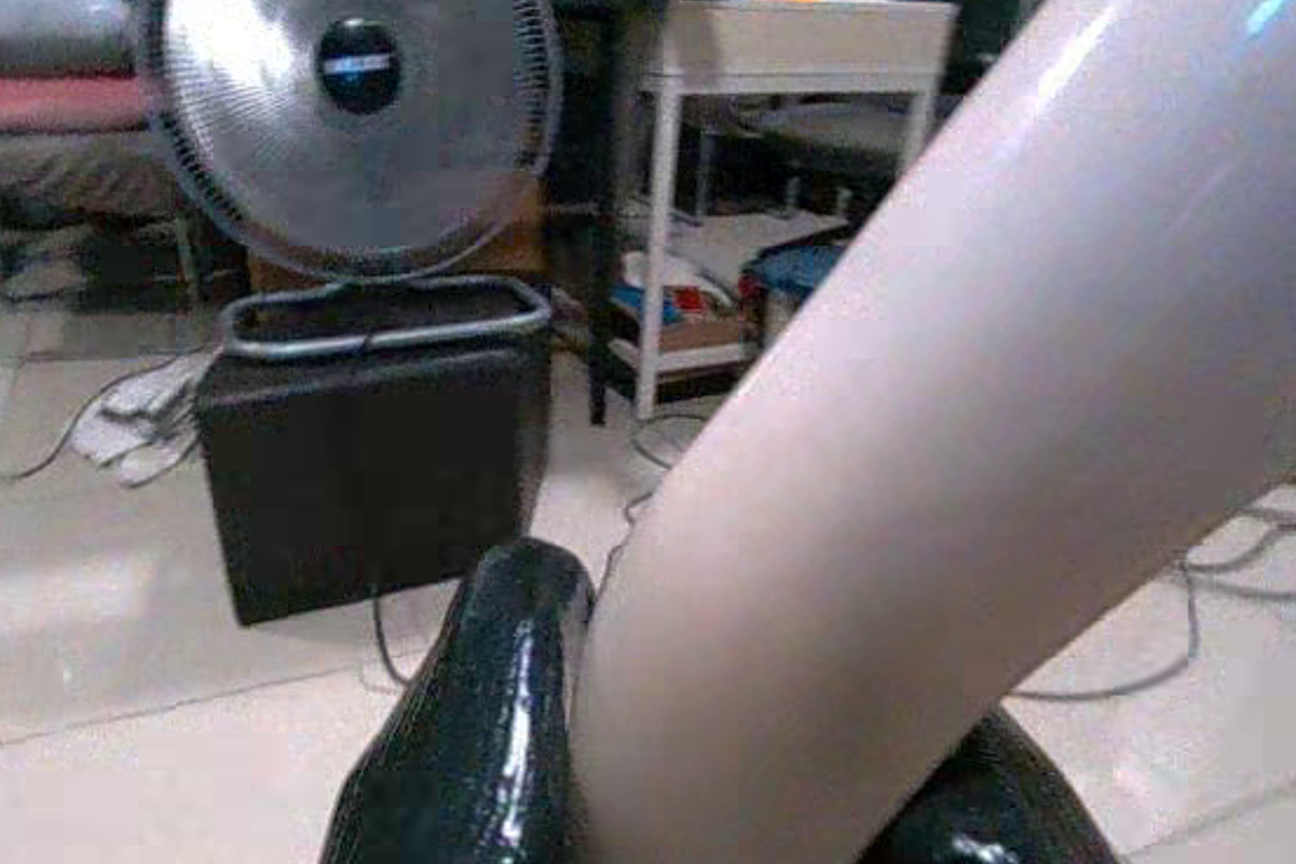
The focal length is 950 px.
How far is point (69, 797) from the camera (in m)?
0.872
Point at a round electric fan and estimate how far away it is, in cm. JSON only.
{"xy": [352, 101], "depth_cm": 96.6}
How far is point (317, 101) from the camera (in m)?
0.960
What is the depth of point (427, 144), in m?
0.998
